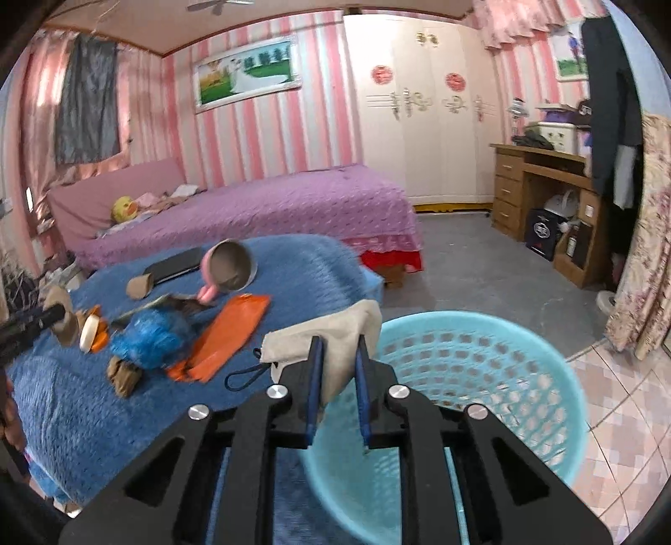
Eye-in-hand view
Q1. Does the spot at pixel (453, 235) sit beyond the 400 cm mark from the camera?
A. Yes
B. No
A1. B. No

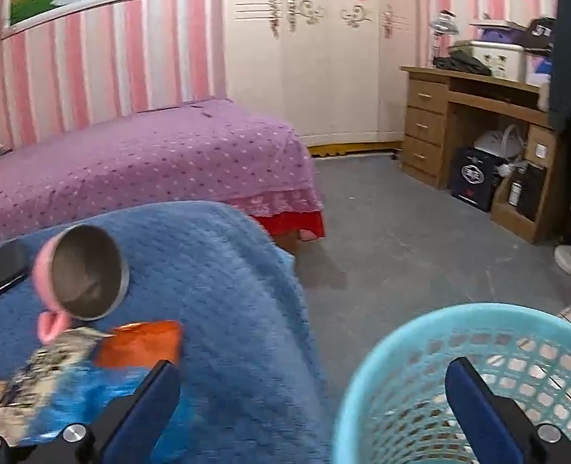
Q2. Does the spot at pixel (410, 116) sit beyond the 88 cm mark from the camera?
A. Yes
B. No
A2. A. Yes

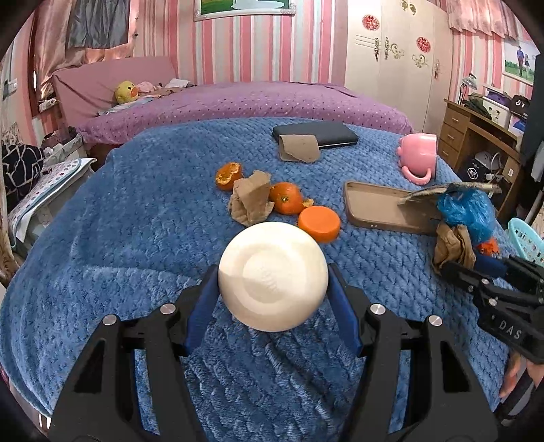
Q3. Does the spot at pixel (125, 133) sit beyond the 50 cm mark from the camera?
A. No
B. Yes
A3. B. Yes

